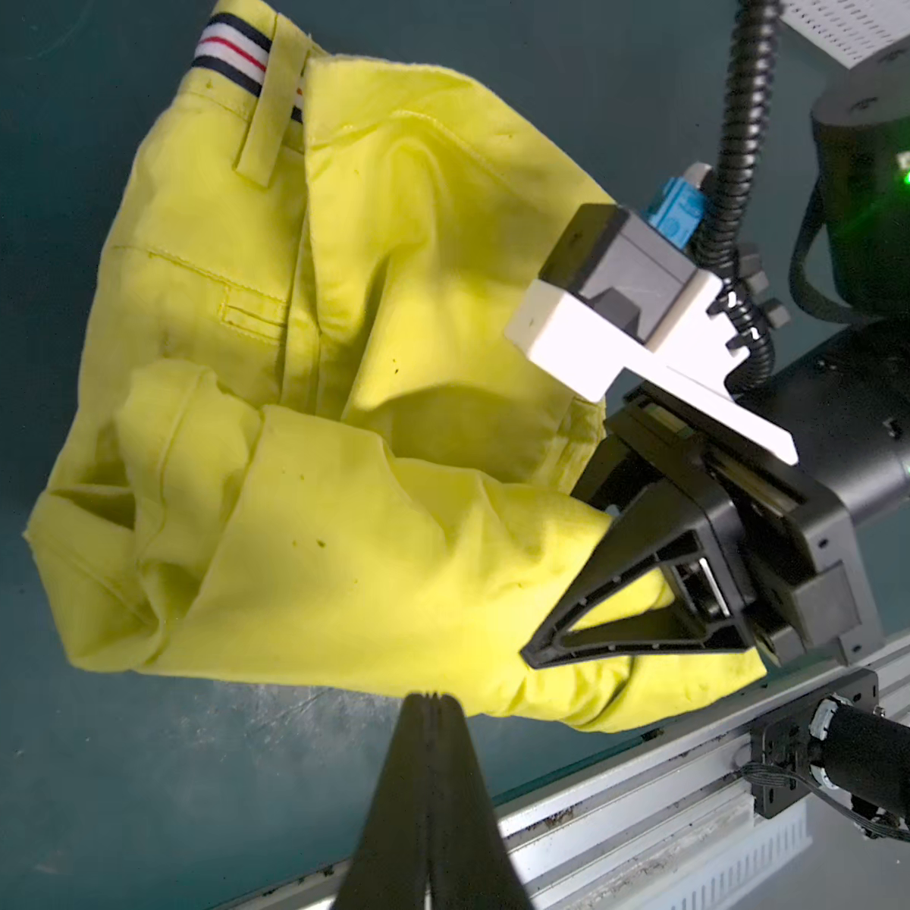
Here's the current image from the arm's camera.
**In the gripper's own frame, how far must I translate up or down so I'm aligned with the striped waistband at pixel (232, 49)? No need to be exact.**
up by 5 in

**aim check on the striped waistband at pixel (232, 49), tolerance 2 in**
no

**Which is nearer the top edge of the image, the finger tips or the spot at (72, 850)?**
the finger tips

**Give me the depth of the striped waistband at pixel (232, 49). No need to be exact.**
6 in

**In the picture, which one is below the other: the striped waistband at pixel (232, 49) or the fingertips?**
the fingertips

